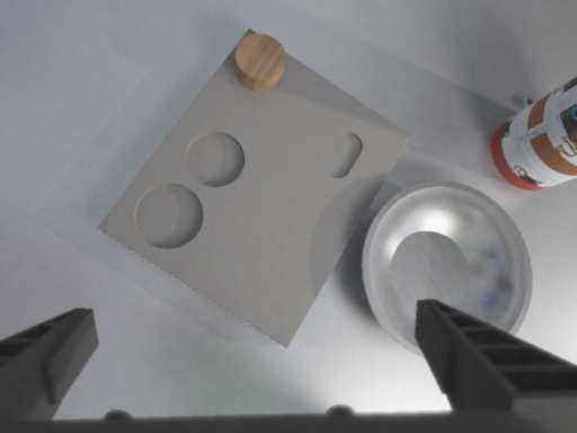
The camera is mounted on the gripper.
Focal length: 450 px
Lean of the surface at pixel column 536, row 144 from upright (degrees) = 0
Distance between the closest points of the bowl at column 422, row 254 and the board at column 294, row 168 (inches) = 0.4
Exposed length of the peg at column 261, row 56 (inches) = 0.8
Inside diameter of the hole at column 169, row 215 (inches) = 1.9
